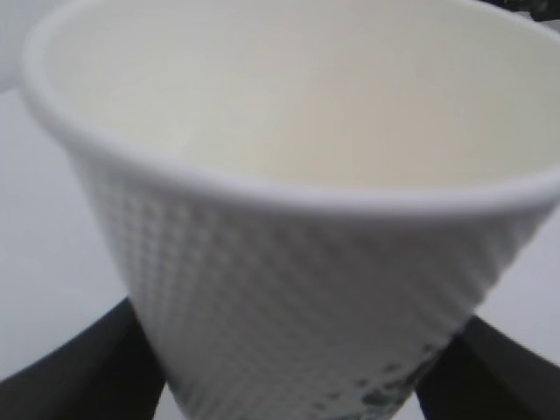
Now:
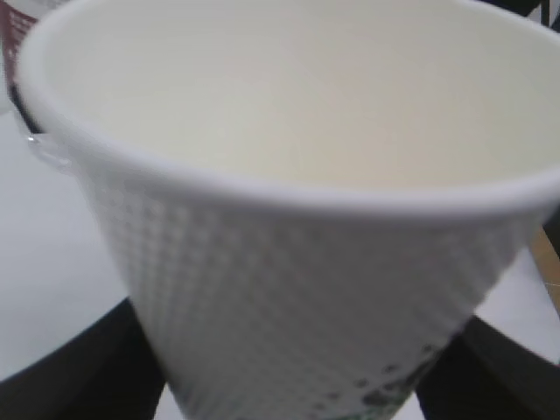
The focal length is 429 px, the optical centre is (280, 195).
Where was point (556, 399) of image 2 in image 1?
on the gripper
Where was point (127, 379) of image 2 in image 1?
on the gripper
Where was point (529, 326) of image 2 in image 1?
out of view
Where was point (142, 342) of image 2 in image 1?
on the gripper
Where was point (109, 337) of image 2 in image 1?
on the gripper
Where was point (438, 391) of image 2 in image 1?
on the gripper
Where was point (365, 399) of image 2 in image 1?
on the gripper
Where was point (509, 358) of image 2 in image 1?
on the gripper
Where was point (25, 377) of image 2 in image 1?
on the gripper
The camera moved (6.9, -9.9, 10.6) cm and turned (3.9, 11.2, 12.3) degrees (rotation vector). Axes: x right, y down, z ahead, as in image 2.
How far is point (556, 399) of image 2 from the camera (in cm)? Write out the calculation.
Match in image 1: it moves with the camera, so can't triangulate
Estimated depth ≈ 6.5 cm
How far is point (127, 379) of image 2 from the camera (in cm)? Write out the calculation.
Match in image 1: it moves with the camera, so can't triangulate
Estimated depth ≈ 8.9 cm
